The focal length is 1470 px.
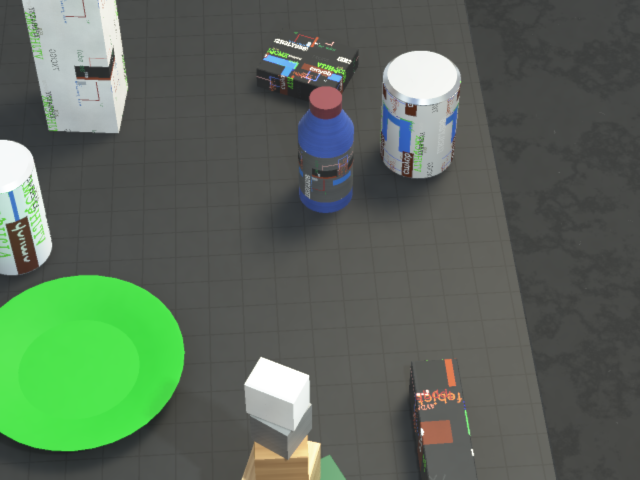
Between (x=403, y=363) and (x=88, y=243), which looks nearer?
(x=403, y=363)

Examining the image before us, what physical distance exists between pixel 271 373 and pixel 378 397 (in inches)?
9.18

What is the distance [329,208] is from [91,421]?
12.58 inches

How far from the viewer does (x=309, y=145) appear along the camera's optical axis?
1361 mm

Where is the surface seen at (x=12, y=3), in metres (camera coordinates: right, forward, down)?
(-0.341, 1.626, -0.262)

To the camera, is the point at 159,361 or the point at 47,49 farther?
the point at 47,49

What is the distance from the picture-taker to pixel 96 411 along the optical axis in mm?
1275

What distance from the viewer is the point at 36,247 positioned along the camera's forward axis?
135.9 centimetres

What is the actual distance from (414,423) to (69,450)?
29.4 cm

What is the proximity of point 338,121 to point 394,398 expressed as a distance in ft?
0.856

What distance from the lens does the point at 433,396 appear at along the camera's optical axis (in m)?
1.235

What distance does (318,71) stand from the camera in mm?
1516

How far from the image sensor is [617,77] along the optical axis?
2.725m

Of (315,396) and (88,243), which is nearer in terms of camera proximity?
(315,396)

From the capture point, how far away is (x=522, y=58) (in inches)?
108.62

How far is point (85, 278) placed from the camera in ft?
4.435

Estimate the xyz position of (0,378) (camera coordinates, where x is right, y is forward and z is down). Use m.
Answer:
(-0.281, 1.290, 0.122)
